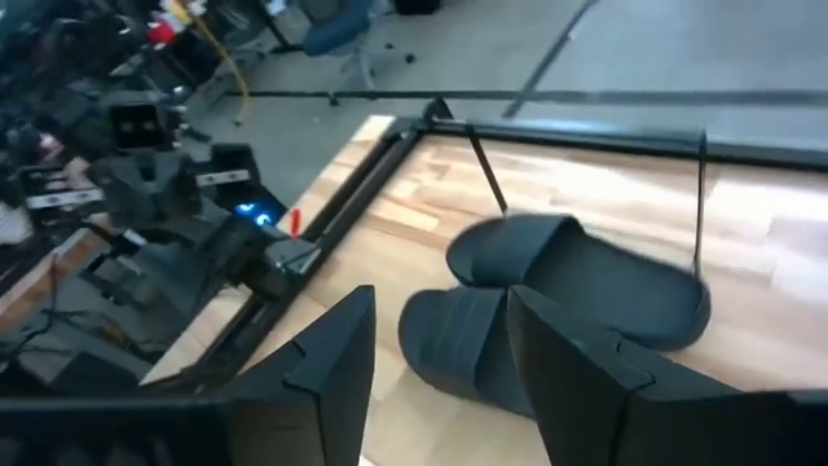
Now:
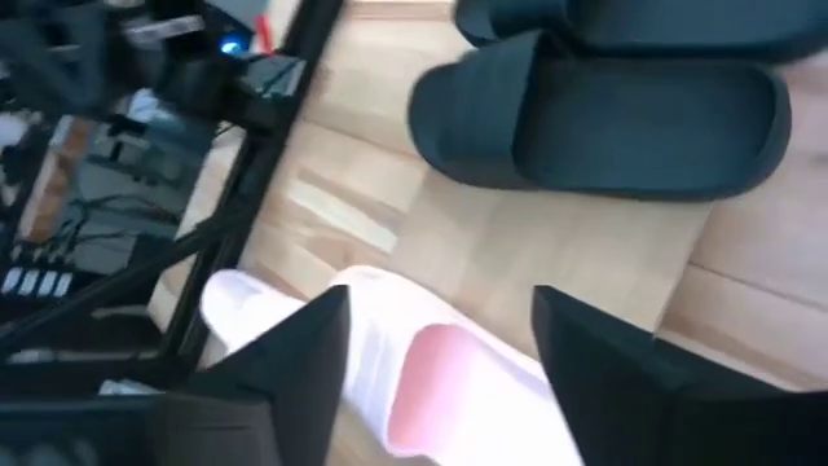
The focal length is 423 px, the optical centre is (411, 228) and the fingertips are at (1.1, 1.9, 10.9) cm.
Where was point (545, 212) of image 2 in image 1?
[494, 427]
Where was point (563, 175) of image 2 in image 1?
[510, 400]
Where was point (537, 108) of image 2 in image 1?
[497, 349]
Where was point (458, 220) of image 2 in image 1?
[424, 419]
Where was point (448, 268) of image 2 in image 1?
[408, 462]
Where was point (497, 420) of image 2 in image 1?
out of view
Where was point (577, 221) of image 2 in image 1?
[518, 441]
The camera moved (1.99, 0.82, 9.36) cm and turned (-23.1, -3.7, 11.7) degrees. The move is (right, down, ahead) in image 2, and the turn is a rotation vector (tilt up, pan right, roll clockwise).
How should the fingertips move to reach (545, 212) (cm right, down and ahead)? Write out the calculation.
In image 1: (494, 427)
Lens distortion: small
Corrected for the turn = (494, 427) rotated by (23.1, 3.7, -11.7) degrees = (534, 225)
Shift in y = 225 - 212 = 13 px
Pixels from centre = 225 - 228 = -3 px
Depth = (focal length · move down - pixels from centre · move ahead) / shift = (423 · 0.82 - (-3) · 9.36) / 13 = (346.86 - (-28.08)) / 13 = 374.94 / 13 = 28.8 cm
Right of the camera = (x - centre x) · depth / focal length = (545 - 411) · 28.8 / 423 = 9.1 cm
Down from the camera = (y - centre y) · depth / focal length = (212 - 228) · 28.8 / 423 = -1.1 cm
Offset = (right, down, depth) - fingertips = (9.1, -1.1, 28.8) - (1.1, 1.9, 10.9) = (8.0, -3.0, 17.9) cm
Is that point where the fingertips would close? no
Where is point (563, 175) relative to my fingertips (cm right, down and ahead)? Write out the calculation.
In image 1: (510, 400)
Lens distortion: small
Corrected for the turn = (510, 400) rotated by (23.1, 3.7, -11.7) degrees = (546, 199)
Shift in y = 199 - 175 = 24 px
Pixels from centre = 199 - 228 = -29 px
Depth = (focal length · move down - pixels from centre · move ahead) / shift = (423 · 0.82 - (-29) · 9.36) / 24 = (346.86 - (-271.44)) / 24 = 618.3 / 24 = 25.8 cm
Right of the camera = (x - centre x) · depth / focal length = (563 - 411) · 25.8 / 423 = 9.3 cm
Down from the camera = (y - centre y) · depth / focal length = (175 - 228) · 25.8 / 423 = -3.2 cm
Offset = (right, down, depth) - fingertips = (9.3, -3.2, 25.8) - (1.1, 1.9, 10.9) = (8.2, -5.1, 14.9) cm
Is that point where the fingertips would close? no
